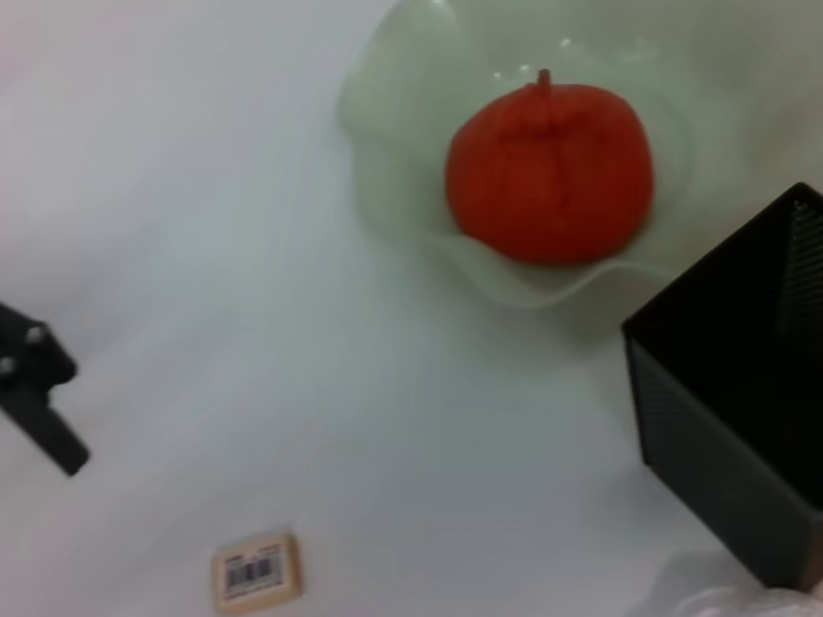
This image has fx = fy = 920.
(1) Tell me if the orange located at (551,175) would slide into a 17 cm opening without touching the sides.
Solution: Yes
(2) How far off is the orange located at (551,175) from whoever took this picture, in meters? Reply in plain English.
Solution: The orange located at (551,175) lies at roughly 0.378 m from the camera.
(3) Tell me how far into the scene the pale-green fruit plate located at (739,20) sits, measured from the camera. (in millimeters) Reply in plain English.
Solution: The camera is separated from the pale-green fruit plate located at (739,20) by 419 mm.
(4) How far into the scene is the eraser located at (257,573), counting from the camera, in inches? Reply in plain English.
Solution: The eraser located at (257,573) is at a depth of 13.9 in.
